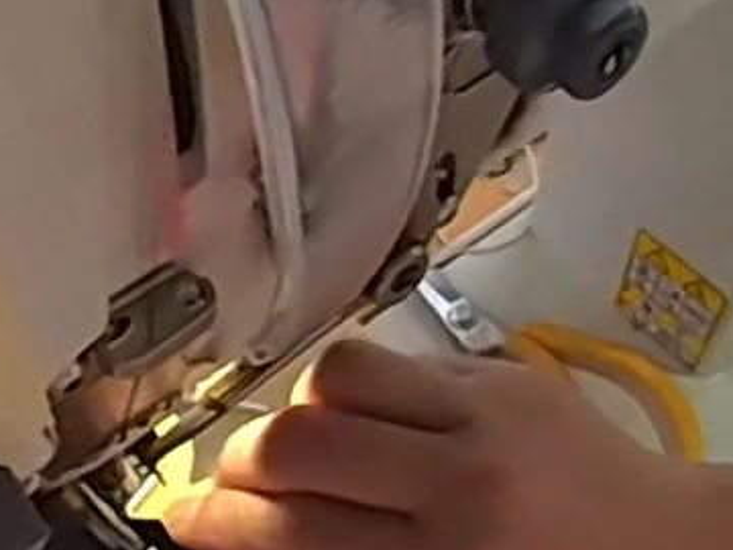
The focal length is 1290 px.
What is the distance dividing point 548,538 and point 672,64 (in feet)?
0.84

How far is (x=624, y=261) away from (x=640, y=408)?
6.5 cm

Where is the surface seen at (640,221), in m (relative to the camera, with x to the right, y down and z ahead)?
(0.117, -0.023, 0.545)

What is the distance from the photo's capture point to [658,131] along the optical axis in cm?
51.6

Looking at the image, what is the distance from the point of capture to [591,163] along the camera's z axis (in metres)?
0.56

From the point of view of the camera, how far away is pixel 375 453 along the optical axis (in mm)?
294

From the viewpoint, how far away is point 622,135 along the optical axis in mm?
535

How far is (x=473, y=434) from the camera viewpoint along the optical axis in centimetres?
29.4

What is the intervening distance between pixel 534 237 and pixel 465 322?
62 millimetres

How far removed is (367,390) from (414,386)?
11 millimetres

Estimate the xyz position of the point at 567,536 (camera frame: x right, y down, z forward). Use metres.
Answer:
(0.048, 0.062, 0.300)

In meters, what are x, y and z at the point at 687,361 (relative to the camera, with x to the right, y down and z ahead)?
(0.142, 0.038, 0.561)

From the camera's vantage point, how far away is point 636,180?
1.763 ft

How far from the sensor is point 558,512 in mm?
299

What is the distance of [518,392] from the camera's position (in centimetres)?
31.0

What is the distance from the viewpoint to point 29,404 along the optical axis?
193 mm
